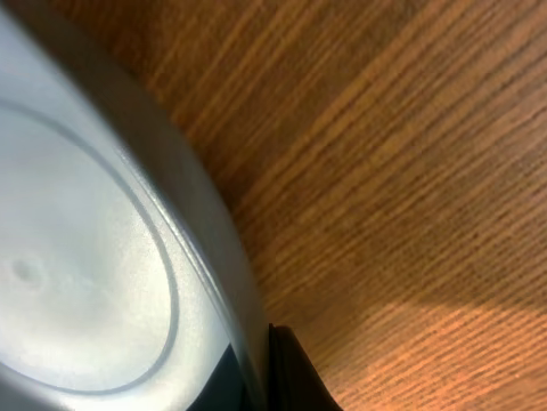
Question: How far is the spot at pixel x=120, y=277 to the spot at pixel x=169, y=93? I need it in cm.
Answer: 6.3 centimetres

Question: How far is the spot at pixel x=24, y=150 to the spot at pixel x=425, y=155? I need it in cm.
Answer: 11.6 centimetres

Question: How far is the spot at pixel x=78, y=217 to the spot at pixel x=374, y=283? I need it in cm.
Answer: 9.3 centimetres

